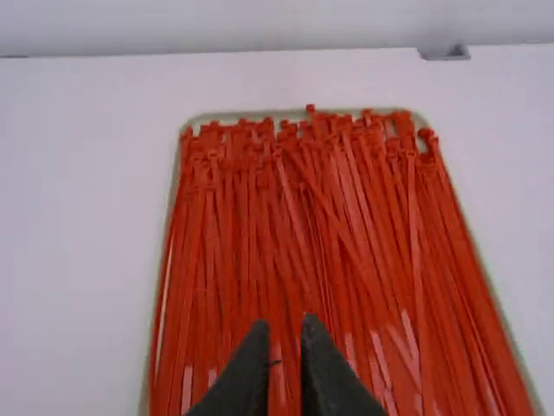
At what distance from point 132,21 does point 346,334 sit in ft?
1.449

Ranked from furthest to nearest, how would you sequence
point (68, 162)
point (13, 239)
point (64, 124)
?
point (64, 124), point (68, 162), point (13, 239)

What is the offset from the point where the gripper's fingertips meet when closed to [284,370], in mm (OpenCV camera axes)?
(-1, 74, 134)

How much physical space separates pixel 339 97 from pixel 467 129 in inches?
5.72

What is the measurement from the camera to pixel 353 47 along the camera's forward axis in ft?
1.540

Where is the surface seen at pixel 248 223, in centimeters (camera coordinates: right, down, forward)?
(-3.0, 1.0, 28.7)

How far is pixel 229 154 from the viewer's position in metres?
0.329

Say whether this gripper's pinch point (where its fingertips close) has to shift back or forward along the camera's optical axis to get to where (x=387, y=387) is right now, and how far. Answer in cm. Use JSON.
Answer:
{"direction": "forward", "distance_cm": 12.7}

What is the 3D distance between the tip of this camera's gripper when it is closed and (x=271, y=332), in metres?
0.156

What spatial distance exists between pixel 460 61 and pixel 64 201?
491 millimetres

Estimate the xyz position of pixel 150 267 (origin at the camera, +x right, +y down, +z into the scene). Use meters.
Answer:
(-0.109, 0.046, 0.274)

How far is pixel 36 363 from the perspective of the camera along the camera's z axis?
235 millimetres

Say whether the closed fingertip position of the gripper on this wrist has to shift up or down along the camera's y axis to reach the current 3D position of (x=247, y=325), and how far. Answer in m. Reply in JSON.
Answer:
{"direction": "down", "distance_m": 0.048}

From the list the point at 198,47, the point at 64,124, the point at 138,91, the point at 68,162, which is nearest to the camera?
the point at 68,162

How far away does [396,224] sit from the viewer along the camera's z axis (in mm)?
285

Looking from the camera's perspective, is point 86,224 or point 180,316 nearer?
point 180,316

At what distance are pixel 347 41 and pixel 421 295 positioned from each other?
363 mm

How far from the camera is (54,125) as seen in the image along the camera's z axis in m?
0.361

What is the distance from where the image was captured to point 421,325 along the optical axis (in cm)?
24.2

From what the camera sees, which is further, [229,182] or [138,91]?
[138,91]

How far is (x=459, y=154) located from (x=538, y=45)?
0.868ft

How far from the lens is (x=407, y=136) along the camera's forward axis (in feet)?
1.142

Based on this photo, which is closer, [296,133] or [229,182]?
[229,182]

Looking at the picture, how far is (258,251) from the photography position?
276mm

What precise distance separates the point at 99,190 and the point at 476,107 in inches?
16.35

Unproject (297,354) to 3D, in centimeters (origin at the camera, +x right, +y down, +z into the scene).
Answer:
(0.9, 9.9, 23.3)

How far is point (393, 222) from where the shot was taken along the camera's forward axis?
0.287 meters
